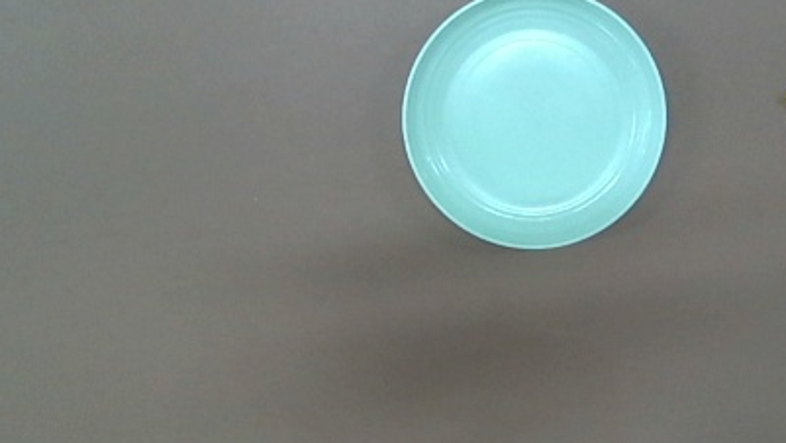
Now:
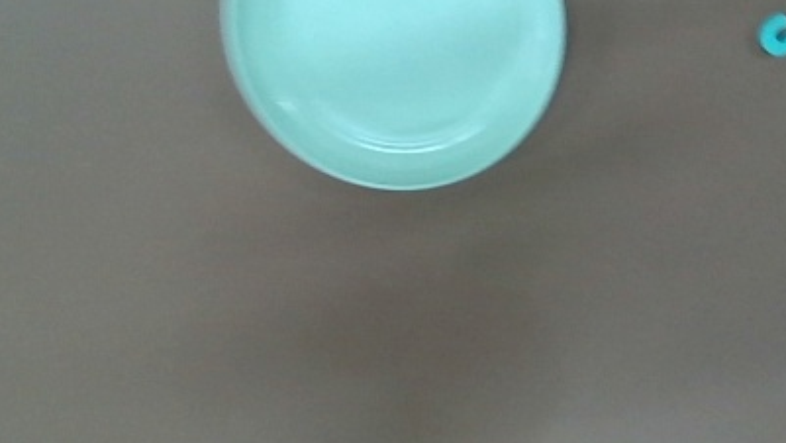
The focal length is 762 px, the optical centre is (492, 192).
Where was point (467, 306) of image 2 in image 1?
[552, 362]
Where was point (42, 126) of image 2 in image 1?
[234, 163]
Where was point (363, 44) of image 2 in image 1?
[504, 127]
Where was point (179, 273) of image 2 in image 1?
[314, 301]
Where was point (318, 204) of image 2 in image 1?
[442, 255]
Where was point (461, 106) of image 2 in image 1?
[574, 186]
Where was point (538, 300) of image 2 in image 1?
[613, 364]
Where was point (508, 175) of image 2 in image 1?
[603, 249]
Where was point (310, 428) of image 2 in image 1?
out of view
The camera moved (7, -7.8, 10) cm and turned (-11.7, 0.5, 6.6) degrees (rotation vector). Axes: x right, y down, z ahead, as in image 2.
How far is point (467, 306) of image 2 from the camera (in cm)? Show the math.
In image 1: (552, 362)
Lens distortion: small
With the camera's turn undone = (552, 362) rotated by (11.7, -0.5, -6.6) degrees = (554, 197)
Parallax in y = 197 - 306 = -109 px
Pixels from centre = 197 - 192 = 5 px
Depth = (focal length × move down - pixels from centre × move ahead) / parallax = (762 × (-7.8) - 5 × 10) / (-109) = (-5943.6 - 50) / (-109) = -5993.6 / (-109) = 55.0 cm
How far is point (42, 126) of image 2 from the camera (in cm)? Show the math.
In image 1: (234, 163)
Lens distortion: small
With the camera's turn undone = (234, 163) rotated by (11.7, -0.5, -6.6) degrees = (209, 35)
Parallax in x = 209 - 42 = 167 px
Pixels from centre = 209 - 492 = -283 px
Depth = (focal length × move right - pixels from centre × move ahead) / parallax = (762 × 7 - (-283) × 10) / 167 = (5334 - (-2830)) / 167 = 8164 / 167 = 48.9 cm
